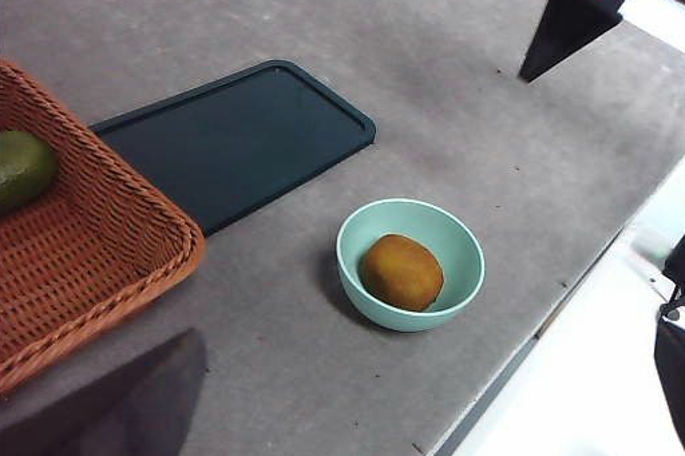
Which side of the green fruit at column 26, row 161 is its near side to the gripper, left or right, as the camera sees it?
right
Moving the green fruit at column 26, row 161 away from the photo's centre by pulling: which side is the puller on, right or left?
left
